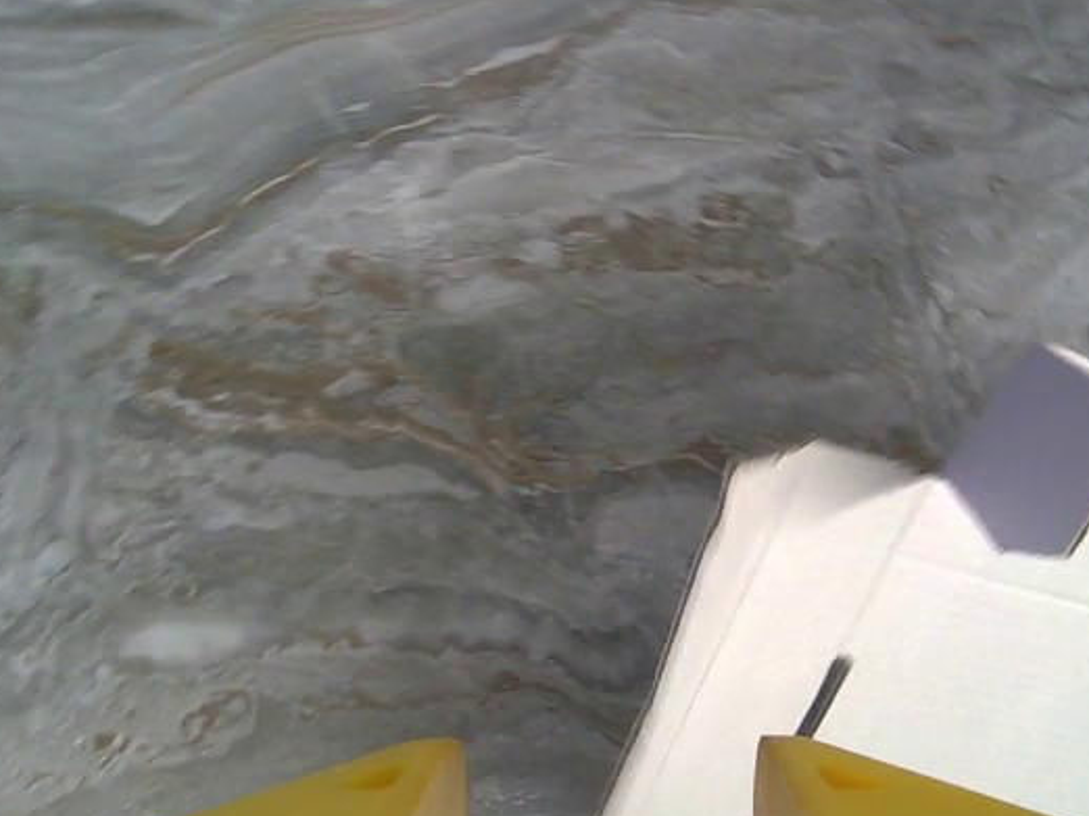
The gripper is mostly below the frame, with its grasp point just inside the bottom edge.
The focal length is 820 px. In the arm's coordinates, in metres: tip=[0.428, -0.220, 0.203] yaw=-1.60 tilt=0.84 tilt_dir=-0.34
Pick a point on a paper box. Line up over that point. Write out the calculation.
Paper box: pixel (1004, 664)
Where the gripper would land: (416, 773)
Offset right in the picture: about 0.140 m
Offset up in the picture: about 0.028 m
Picture right, in the arm's axes = (cos(yaw), sin(yaw)) = (cos(-1.60), sin(-1.60)) = (-0.029, -1.000)
Picture up, in the arm's axes = (-sin(yaw), cos(yaw)) = (1.000, -0.029)
Move = offset right * picture right + offset up * picture up = 0.140 * (-0.029, -1.000) + 0.028 * (1.000, -0.029) = (0.024, -0.141) m
New position = tip + move = (0.428, -0.220) + (0.024, -0.141) = (0.452, -0.361) m
Distance to move = sqrt(0.024^2 + (-0.141)^2) = 0.143 m
Lined up already (within 0.02 m)? 0.143 >= 0.02, so no
